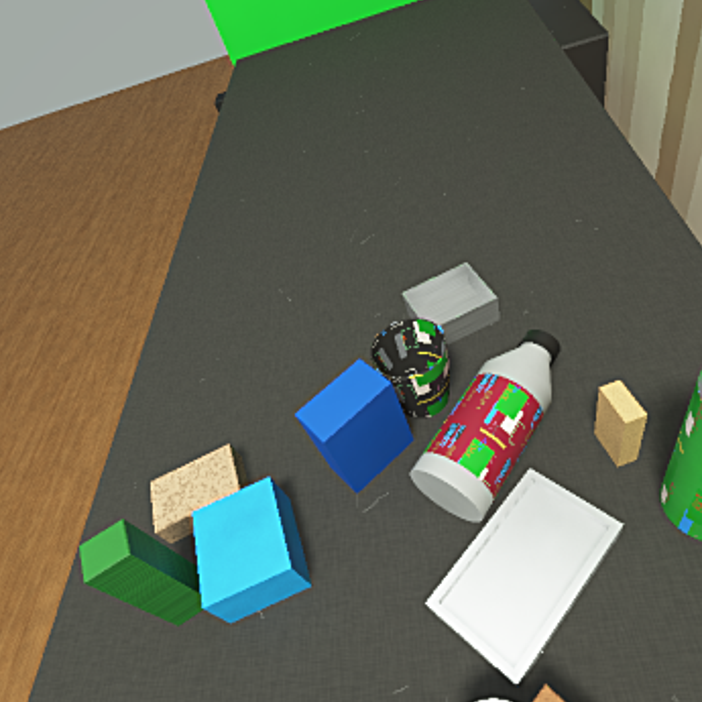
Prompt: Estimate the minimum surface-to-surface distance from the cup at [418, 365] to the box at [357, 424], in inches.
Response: 0.2

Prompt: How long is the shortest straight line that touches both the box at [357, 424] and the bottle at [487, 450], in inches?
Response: 1.1

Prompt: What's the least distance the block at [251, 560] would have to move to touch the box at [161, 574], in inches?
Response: 0.4

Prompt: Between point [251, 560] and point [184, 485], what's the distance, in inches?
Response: 4.3

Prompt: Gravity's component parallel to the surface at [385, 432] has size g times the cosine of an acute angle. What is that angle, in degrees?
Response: 0

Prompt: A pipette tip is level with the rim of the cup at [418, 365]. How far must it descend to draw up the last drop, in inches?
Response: 2.4

